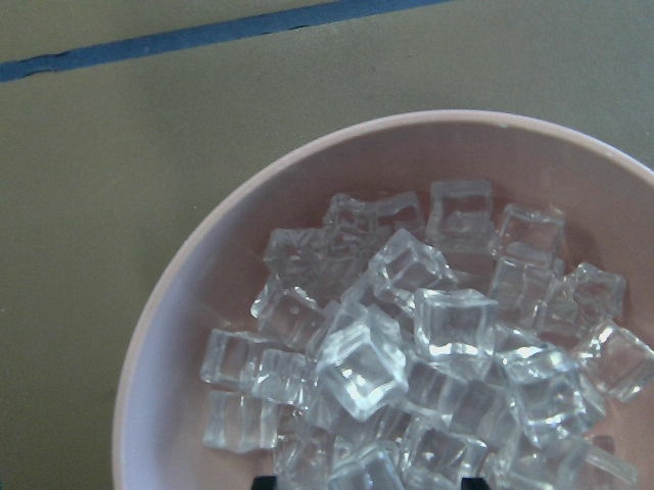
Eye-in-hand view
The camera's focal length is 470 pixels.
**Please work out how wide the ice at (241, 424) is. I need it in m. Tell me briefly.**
Around 0.027 m, I'd say.

